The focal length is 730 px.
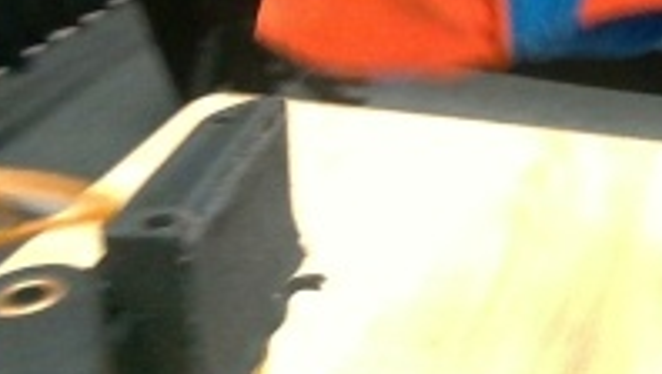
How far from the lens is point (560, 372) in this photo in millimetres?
384

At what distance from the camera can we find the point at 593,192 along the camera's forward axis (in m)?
0.49

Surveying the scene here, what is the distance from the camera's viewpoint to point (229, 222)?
0.261 feet

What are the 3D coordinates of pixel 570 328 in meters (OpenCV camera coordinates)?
(0.136, 0.081, 0.404)

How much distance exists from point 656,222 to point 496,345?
0.462 ft

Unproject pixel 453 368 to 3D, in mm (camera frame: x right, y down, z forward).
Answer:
(69, 101, 406)

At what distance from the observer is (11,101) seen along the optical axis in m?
2.28

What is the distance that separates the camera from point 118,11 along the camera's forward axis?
2693 millimetres

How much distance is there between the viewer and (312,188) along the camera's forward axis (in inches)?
22.42

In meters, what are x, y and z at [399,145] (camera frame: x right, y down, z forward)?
(0.057, -0.034, 0.589)

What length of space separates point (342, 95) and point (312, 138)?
1.04m

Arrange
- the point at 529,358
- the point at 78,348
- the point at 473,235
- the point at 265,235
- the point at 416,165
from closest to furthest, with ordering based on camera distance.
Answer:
the point at 78,348, the point at 265,235, the point at 529,358, the point at 473,235, the point at 416,165

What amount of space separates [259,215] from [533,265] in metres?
0.39

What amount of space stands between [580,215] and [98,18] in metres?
2.44

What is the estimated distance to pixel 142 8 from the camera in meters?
1.56

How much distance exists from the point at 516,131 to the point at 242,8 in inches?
46.16

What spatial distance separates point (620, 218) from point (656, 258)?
43 millimetres

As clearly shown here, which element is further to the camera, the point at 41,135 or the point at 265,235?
the point at 41,135

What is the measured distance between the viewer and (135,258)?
0.239 ft

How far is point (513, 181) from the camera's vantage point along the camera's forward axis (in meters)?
0.52

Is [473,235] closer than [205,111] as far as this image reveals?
Yes

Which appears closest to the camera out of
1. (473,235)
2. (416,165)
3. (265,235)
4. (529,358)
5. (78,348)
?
(78,348)
